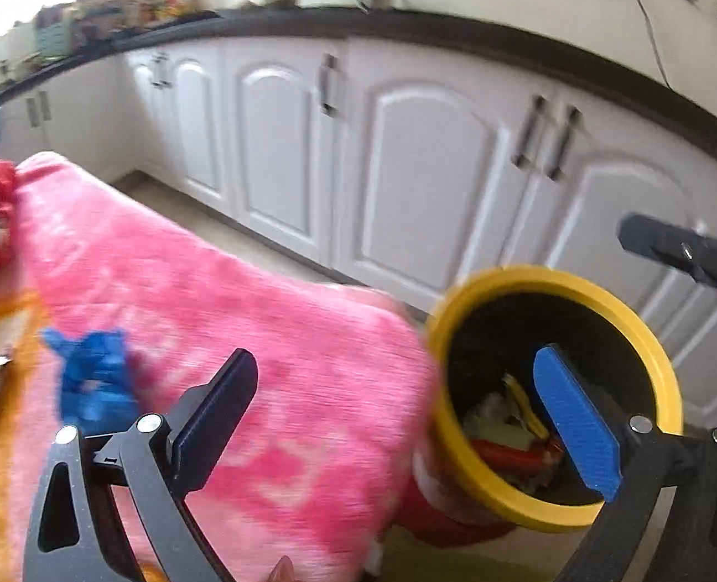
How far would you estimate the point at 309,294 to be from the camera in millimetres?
240

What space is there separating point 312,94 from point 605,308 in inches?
25.82

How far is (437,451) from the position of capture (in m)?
0.210

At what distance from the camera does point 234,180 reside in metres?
0.946

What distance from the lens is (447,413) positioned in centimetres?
22.4

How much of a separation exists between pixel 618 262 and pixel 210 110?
3.532 ft

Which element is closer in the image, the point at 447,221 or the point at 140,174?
the point at 447,221

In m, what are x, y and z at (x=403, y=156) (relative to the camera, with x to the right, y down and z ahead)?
(0.083, -0.255, 0.607)

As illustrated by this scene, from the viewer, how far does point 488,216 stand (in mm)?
586

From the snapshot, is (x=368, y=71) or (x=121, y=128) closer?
(x=368, y=71)

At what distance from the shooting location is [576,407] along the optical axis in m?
0.076

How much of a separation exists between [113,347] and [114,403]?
0.034 meters

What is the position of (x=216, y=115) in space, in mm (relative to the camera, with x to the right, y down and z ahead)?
(-420, -489, 822)

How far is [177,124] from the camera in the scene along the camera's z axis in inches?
37.67

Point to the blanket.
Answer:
(237,340)

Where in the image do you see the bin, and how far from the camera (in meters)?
(481, 351), 0.388 meters

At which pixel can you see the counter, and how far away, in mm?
(447, 27), 399 mm

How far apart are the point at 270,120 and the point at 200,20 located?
18.51 inches

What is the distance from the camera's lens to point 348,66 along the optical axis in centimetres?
54.3

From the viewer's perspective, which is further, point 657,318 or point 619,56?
point 619,56
